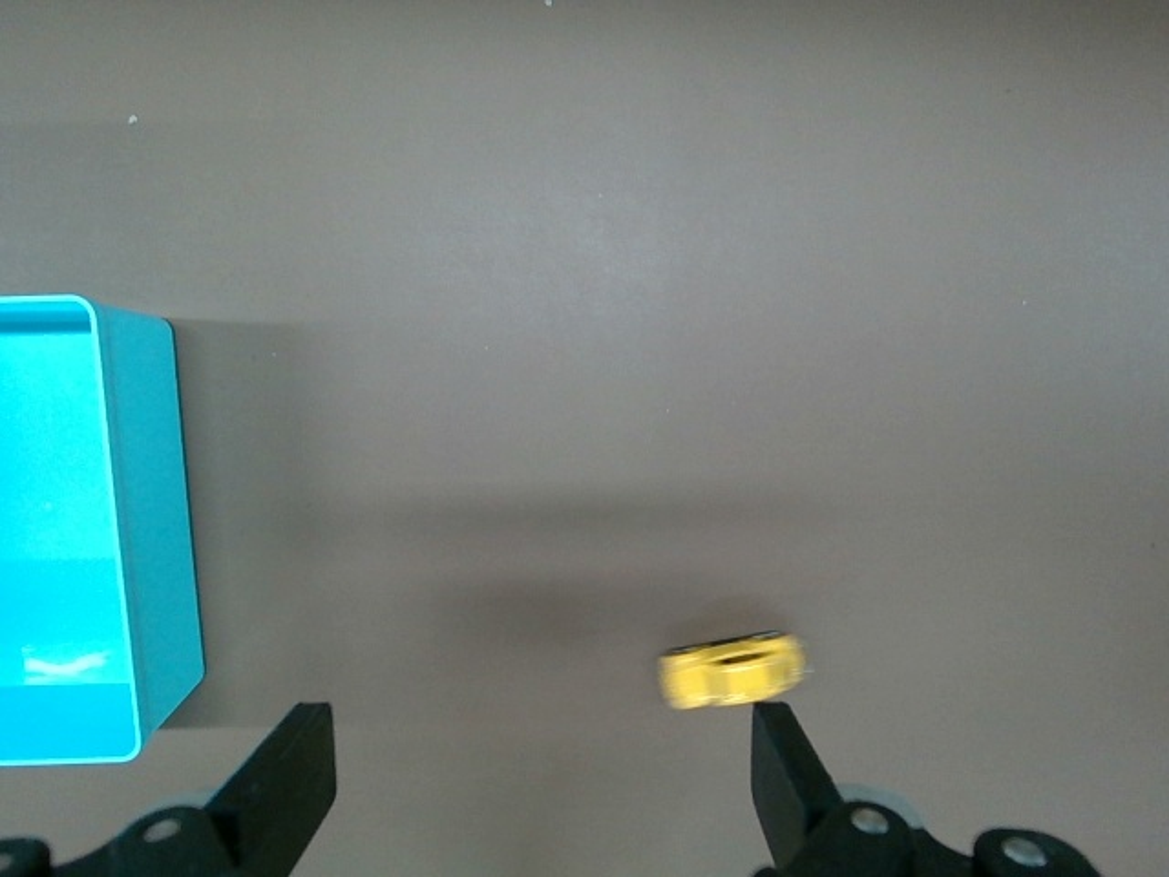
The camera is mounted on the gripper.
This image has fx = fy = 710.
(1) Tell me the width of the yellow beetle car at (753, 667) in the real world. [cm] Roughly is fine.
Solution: approximately 5 centimeters
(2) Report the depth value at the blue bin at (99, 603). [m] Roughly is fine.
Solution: approximately 0.58 meters
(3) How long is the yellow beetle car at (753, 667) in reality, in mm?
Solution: approximately 119 millimeters
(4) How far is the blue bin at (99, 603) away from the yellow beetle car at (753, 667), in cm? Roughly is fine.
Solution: approximately 54 centimeters
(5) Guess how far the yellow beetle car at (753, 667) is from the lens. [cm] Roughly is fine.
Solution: approximately 56 centimeters
